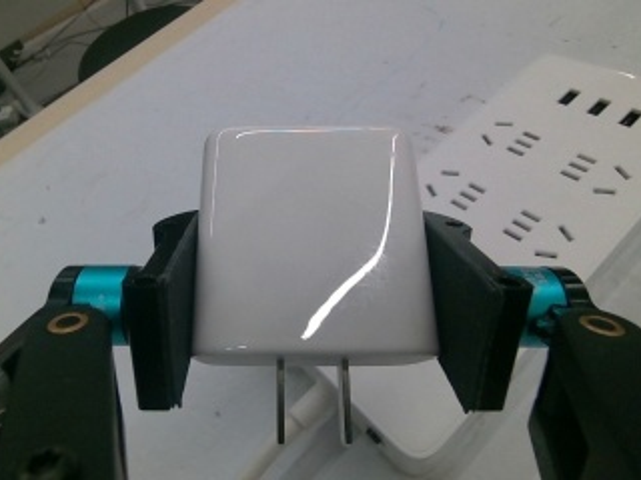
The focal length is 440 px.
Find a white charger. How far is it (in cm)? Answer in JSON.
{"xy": [313, 297], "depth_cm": 9.2}
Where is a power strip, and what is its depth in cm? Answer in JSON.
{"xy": [561, 173], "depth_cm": 18.9}
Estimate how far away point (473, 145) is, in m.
0.21
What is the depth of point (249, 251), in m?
0.10
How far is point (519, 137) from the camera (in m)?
0.21
